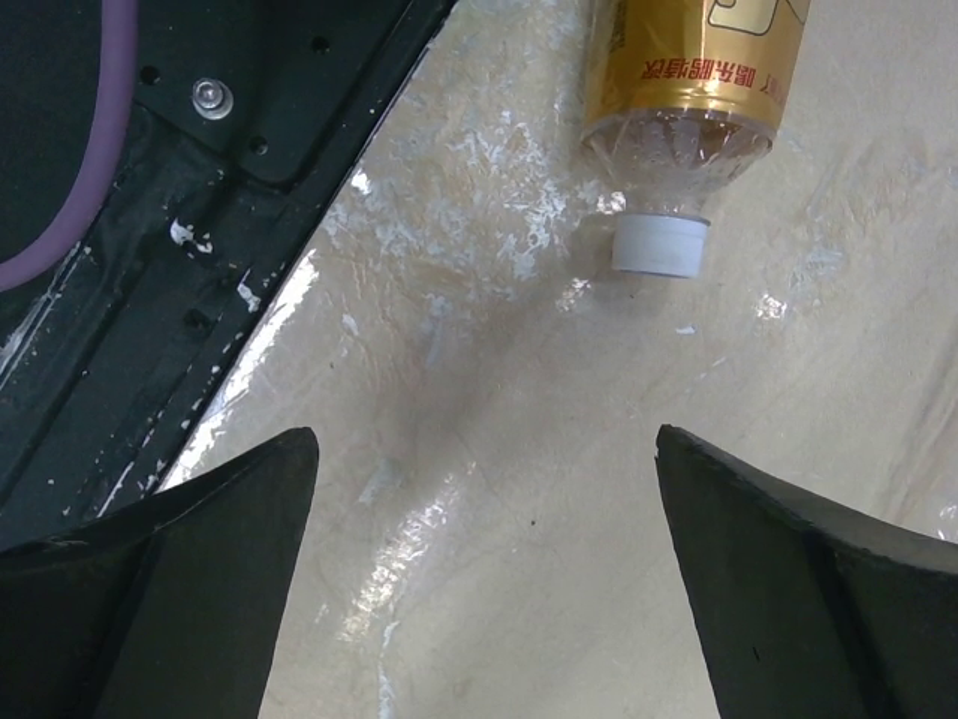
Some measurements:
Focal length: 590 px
> If an object at the centre and the white cap at (653, 243) were listed from right to left, would the white cap at (653, 243) be listed before or after the centre object?
(1) before
(2) after
(1)
> In standard image coordinates, where y grows downward, which of the white cap at (653, 243) or the labelled bottle at (690, 75) has the larger y value?
(1) the white cap
(2) the labelled bottle
(1)
> If a printer prints this photo starting from its top edge, which of the white cap at (653, 243) or the labelled bottle at (690, 75) gets printed first?
(1) the labelled bottle
(2) the white cap
(1)
